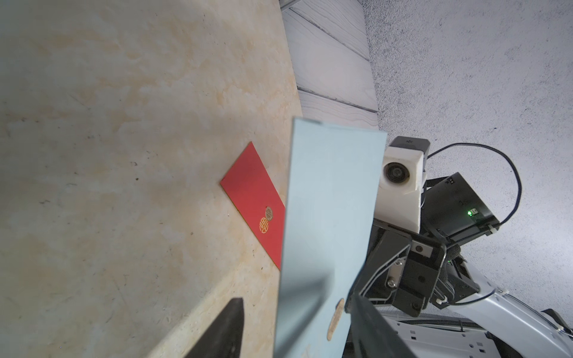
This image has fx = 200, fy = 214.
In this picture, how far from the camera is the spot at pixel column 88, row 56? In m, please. The camera is 0.157 m from the spot at pixel column 88, row 56.
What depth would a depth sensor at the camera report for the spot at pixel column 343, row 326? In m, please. 0.141 m.
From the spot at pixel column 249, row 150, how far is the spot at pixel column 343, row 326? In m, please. Around 0.273 m, point to point.
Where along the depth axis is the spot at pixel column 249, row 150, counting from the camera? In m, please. The depth is 0.339 m.
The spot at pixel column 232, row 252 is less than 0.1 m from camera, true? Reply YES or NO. NO
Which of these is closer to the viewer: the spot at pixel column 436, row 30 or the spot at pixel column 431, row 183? The spot at pixel column 431, row 183, I think.
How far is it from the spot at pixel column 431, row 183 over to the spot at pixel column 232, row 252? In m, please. Approximately 0.274 m.
